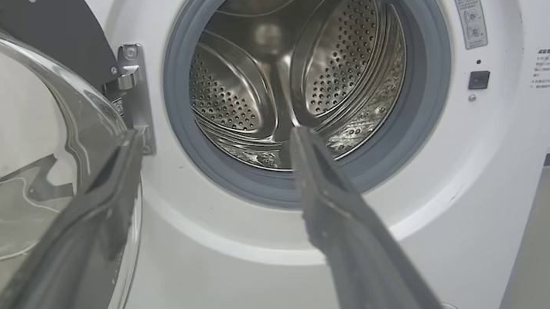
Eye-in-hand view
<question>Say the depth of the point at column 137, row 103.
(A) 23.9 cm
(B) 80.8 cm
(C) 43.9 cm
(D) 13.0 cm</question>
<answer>C</answer>
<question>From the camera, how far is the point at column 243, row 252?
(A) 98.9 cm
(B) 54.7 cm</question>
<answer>B</answer>
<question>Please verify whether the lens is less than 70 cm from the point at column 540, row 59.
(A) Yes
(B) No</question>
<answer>A</answer>
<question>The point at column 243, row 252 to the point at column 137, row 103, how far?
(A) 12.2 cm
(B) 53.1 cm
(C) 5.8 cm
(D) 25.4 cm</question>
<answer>D</answer>
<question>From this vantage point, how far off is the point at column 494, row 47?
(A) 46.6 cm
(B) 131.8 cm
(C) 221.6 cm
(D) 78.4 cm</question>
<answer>A</answer>
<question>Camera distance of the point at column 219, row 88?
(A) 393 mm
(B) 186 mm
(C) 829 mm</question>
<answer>C</answer>
